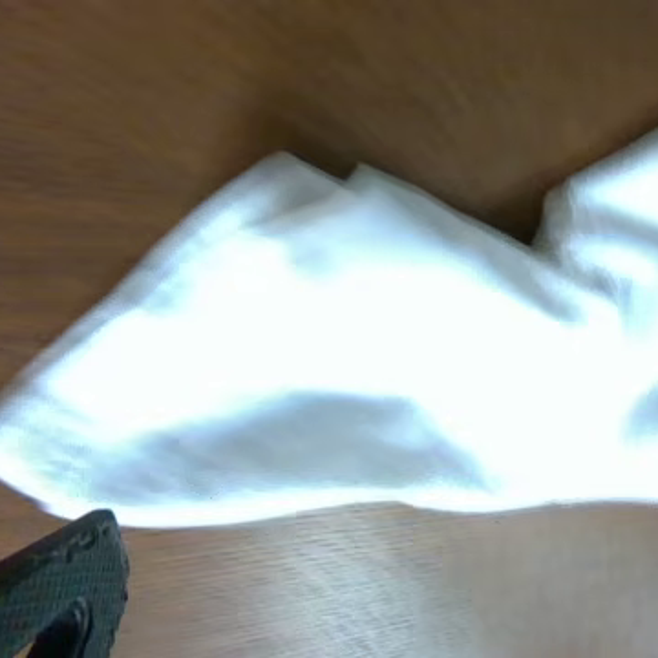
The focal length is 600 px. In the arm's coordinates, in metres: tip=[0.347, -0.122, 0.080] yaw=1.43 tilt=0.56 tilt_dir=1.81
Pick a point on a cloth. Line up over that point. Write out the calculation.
Cloth: pixel (342, 353)
Where the gripper would land: (251, 375)
Error right in the picture: about 0.028 m
Error up in the picture: about 0.004 m
Picture right, in the arm's axes = (cos(yaw), sin(yaw)) = (cos(1.43), sin(1.43)) = (0.140, 0.990)
Picture up, in the arm's axes = (-sin(yaw), cos(yaw)) = (-0.990, 0.140)
Move = error right * picture right + error up * picture up = 0.028 * (0.140, 0.990) + 0.004 * (-0.990, 0.140) = (0.000, 0.028) m
Goal = tip + move = (0.347, -0.122) + (0.000, 0.028) = (0.347, -0.094) m
Length of the move = sqrt(0.000^2 + 0.028^2) = 0.028 m
Lined up already (within 0.02 m)? 0.028 >= 0.02, so no
